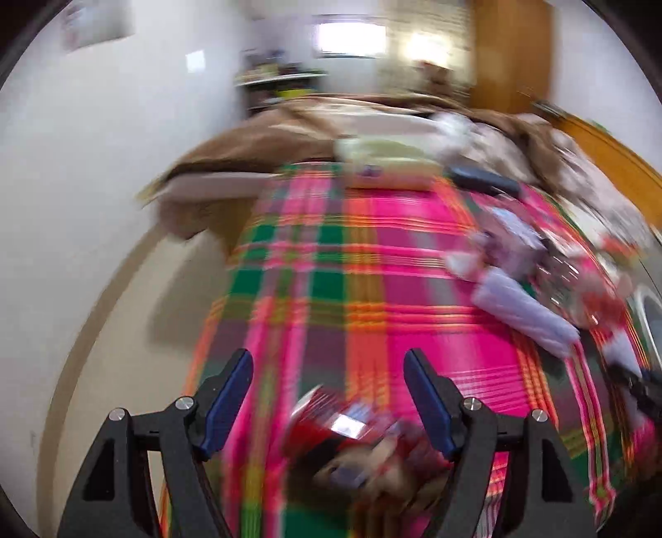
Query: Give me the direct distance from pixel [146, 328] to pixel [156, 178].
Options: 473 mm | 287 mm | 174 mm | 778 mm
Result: 778 mm
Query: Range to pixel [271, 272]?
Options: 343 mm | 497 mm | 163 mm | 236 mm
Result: 236 mm
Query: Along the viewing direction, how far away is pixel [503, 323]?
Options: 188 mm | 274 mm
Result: 188 mm
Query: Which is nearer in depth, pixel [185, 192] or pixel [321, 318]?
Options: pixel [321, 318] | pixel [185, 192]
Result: pixel [321, 318]
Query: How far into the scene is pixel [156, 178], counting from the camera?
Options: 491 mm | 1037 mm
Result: 1037 mm
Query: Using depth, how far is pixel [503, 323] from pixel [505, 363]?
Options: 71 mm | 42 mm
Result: 42 mm
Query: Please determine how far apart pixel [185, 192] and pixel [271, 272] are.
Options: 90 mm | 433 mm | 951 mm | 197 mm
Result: 433 mm
